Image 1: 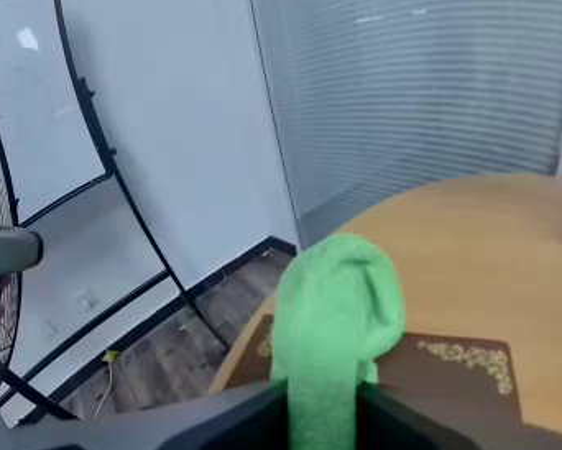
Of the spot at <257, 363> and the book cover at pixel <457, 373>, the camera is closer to the book cover at pixel <457, 373>.
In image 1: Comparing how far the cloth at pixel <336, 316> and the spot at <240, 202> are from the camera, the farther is the spot at <240, 202>.
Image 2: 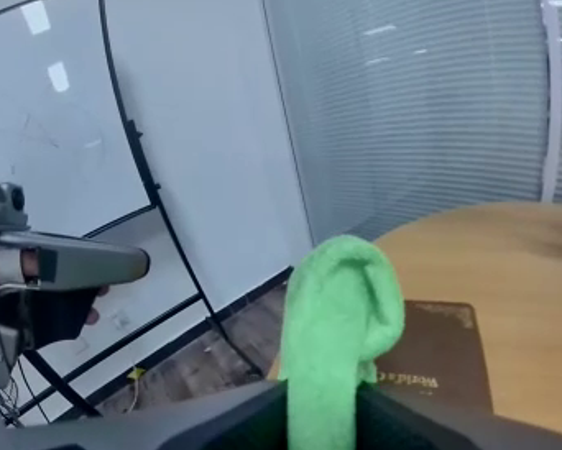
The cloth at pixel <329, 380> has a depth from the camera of 79 mm.
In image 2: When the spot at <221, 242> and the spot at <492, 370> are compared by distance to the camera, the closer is the spot at <492, 370>.
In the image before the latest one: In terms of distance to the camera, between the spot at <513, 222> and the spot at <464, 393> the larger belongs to the spot at <513, 222>.
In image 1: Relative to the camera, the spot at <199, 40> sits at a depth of 1018 mm.
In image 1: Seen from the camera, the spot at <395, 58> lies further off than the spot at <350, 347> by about 506 mm.
